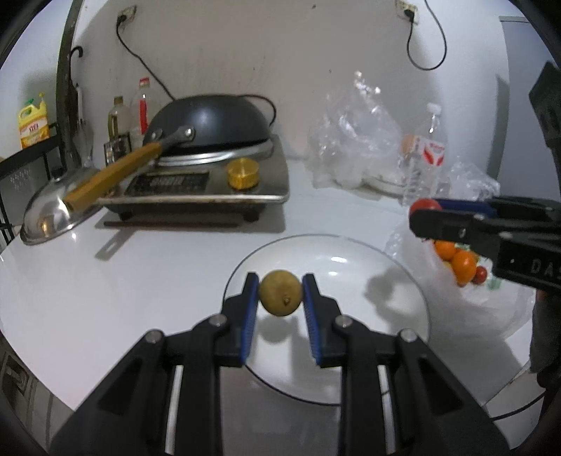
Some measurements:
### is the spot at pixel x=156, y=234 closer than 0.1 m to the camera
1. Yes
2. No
2

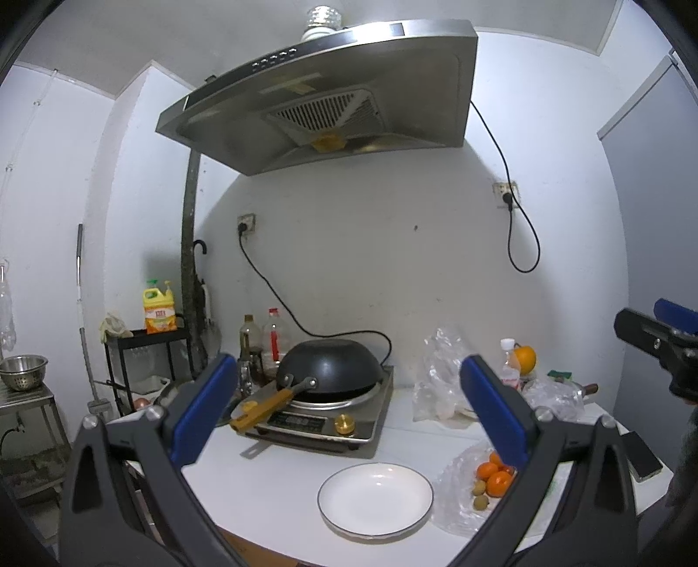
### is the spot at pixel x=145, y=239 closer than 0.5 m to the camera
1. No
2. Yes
1

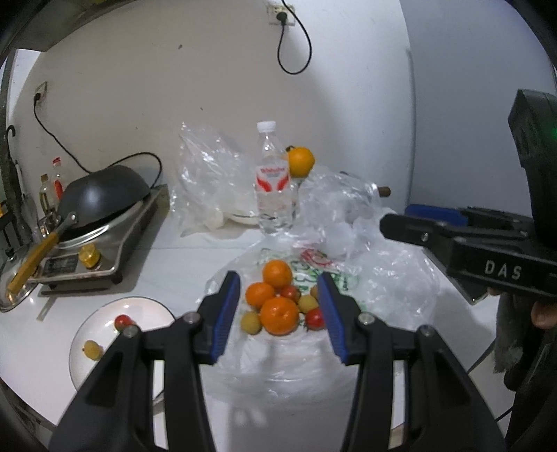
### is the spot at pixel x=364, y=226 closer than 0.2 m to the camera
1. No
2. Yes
1

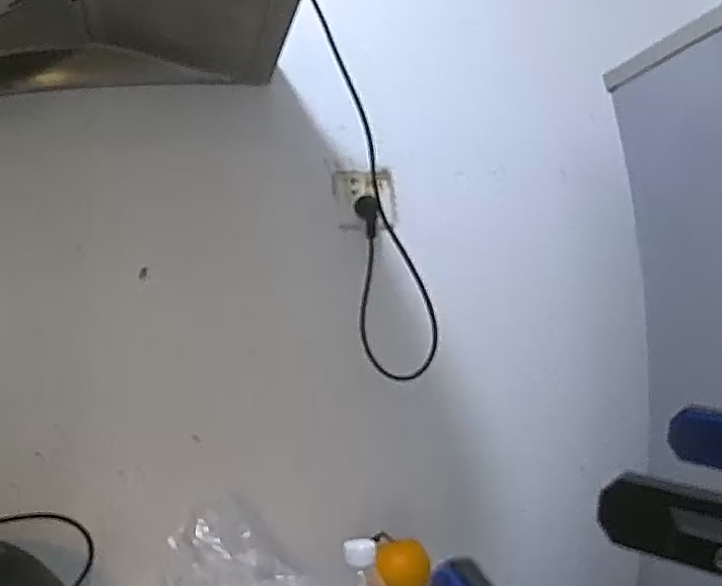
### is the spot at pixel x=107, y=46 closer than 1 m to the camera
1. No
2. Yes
2

